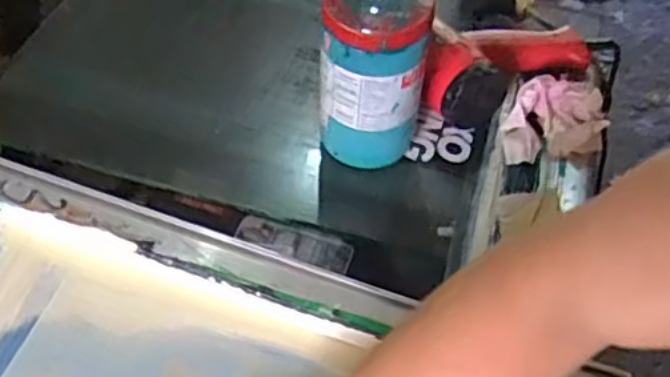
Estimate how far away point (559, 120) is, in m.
0.736
